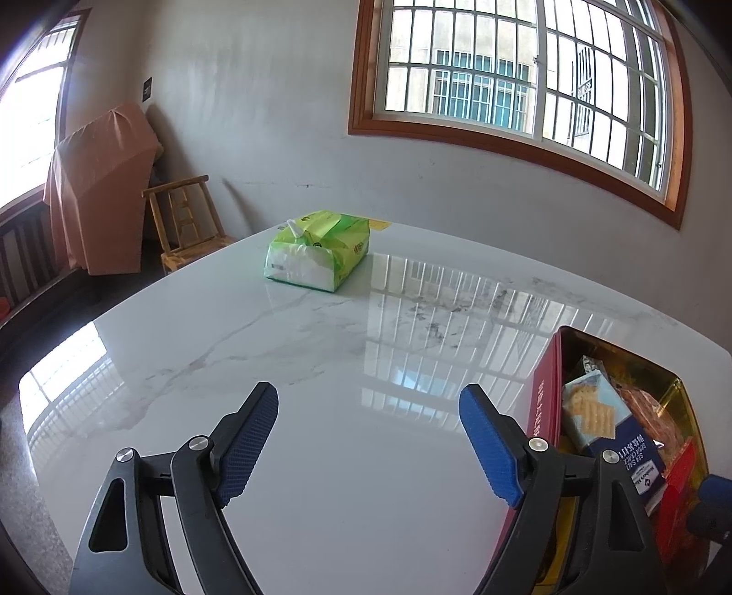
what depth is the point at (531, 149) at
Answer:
~0.776m
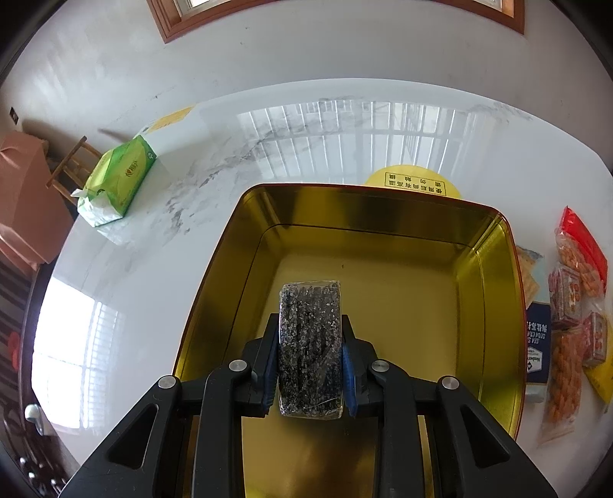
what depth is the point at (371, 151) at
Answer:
~0.221m
